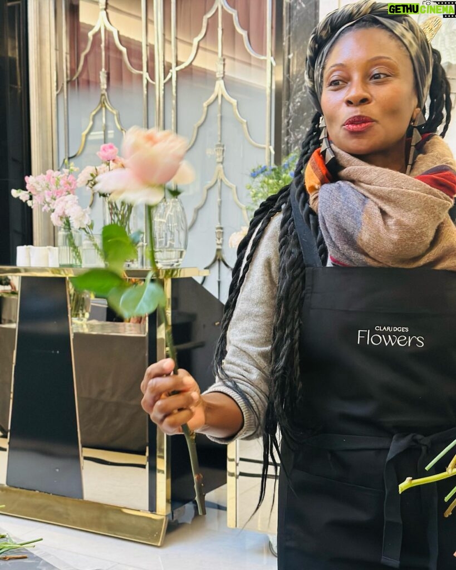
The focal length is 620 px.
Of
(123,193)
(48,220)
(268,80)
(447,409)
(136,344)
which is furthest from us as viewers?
(48,220)

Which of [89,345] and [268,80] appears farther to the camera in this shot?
[268,80]

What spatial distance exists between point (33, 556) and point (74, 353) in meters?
1.53

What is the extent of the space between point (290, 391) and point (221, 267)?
8.85 feet

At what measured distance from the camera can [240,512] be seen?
2.32 m

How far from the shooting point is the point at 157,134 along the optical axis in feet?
1.54

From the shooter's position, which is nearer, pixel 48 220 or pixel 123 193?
pixel 123 193

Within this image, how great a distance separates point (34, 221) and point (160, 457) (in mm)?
2237

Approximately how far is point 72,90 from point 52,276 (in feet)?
6.50

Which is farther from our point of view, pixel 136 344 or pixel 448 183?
pixel 136 344

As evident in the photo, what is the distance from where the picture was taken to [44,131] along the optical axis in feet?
13.5

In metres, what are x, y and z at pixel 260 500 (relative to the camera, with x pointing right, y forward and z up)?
(0.06, 1.06, -0.37)

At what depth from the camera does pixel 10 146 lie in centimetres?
400

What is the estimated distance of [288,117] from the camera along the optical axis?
10.3 feet

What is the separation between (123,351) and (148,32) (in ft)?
7.24

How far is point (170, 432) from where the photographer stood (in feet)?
2.17

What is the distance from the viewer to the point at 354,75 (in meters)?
0.93

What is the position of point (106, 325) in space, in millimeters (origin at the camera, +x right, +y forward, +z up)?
(-484, 2484, -161)

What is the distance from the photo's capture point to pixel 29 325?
2.62m

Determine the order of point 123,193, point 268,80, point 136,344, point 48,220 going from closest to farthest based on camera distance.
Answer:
point 123,193
point 136,344
point 268,80
point 48,220

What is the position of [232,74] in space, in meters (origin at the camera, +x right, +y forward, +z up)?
(0.03, 3.52, 1.19)

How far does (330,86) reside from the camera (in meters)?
0.97

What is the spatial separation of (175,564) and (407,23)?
77.9 inches
